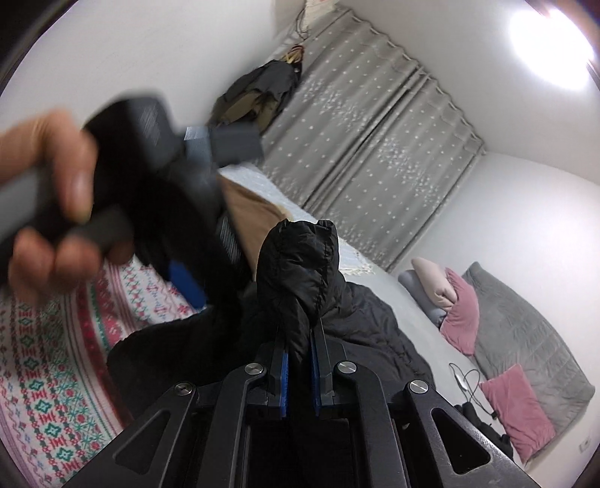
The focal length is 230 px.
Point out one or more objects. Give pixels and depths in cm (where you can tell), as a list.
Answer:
- cable (469, 383)
- jacket (300, 270): 11.2 cm
- white sheet (375, 285)

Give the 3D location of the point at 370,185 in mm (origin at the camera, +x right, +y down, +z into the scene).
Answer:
(756, -857, 2353)

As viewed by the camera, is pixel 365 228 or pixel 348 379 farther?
pixel 365 228

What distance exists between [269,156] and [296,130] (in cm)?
37.9

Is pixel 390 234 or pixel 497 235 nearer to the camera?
pixel 497 235

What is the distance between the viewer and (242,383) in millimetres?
68

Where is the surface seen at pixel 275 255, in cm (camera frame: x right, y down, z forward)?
(-1.3, -0.4, 11.8)

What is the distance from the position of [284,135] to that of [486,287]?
2.39 meters

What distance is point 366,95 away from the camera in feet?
6.20

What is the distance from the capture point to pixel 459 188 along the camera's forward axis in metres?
2.46

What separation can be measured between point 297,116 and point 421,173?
155.4 cm

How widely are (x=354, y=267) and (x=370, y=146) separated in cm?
169.5

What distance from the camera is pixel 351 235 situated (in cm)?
260.4

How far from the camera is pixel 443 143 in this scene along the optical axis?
7.115 ft

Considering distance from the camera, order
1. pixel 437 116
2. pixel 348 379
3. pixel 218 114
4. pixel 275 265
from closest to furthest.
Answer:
pixel 348 379, pixel 275 265, pixel 218 114, pixel 437 116

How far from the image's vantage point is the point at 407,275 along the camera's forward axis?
184.3 cm

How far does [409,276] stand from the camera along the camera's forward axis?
181.9cm

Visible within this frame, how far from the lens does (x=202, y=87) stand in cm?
130.8
